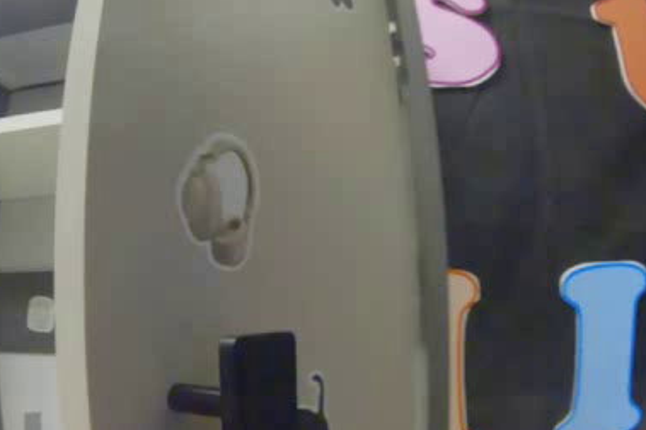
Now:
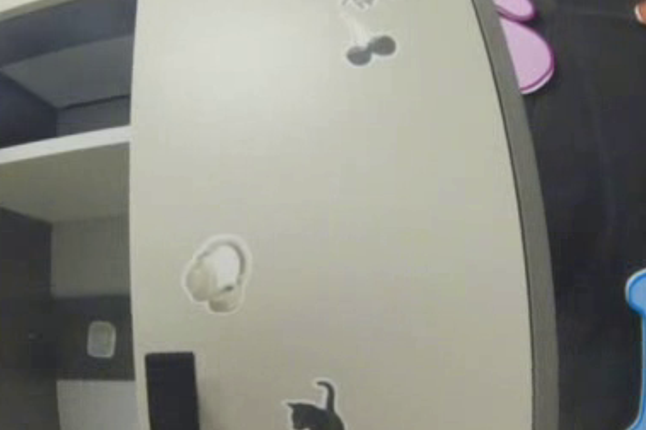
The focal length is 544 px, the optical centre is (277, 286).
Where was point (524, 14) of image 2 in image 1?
[474, 9]
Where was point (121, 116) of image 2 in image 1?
[56, 100]
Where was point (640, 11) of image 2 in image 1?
[596, 9]
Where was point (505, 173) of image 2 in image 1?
[407, 161]
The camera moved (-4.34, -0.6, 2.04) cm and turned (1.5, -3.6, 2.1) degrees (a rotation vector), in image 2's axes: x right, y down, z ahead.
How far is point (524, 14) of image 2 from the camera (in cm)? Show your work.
Match in image 1: (474, 9)
Lens distortion: too large to triangulate
Estimated depth ≈ 67.8 cm
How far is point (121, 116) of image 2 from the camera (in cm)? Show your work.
Match in image 1: (56, 100)
Lens distortion: too large to triangulate
Estimated depth ≈ 65.6 cm
